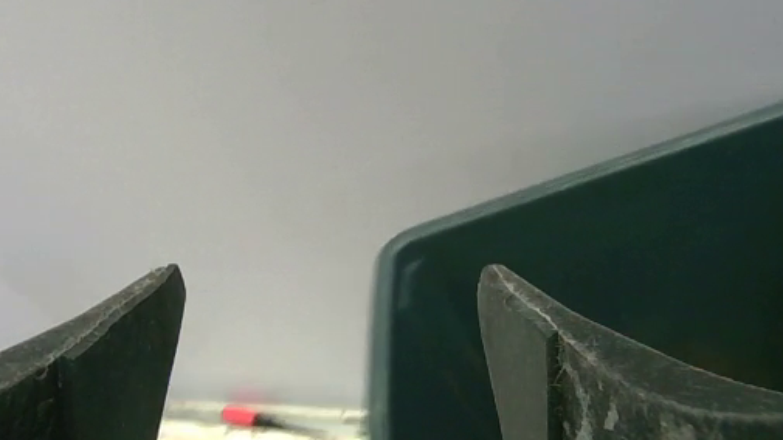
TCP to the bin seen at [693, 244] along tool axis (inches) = 4.9
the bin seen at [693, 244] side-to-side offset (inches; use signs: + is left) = -8.1
